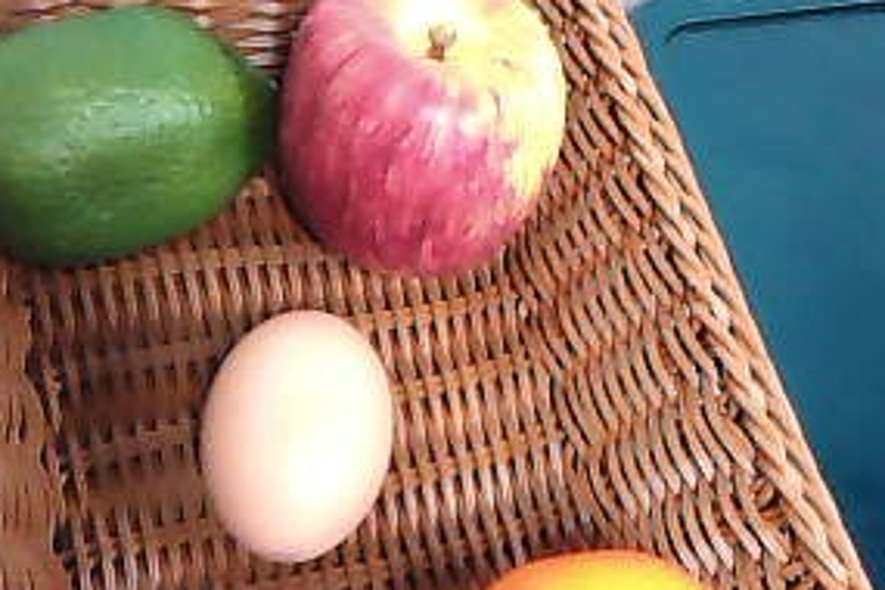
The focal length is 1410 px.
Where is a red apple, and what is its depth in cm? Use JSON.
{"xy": [420, 88], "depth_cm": 32.5}
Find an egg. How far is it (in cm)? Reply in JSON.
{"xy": [296, 405], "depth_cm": 31.8}
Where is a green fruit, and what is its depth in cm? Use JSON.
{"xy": [91, 135], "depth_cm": 31.9}
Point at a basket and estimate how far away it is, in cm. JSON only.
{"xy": [588, 383], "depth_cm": 37.1}
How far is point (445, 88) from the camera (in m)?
0.326
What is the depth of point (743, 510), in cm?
33.5
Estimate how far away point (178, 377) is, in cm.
35.4
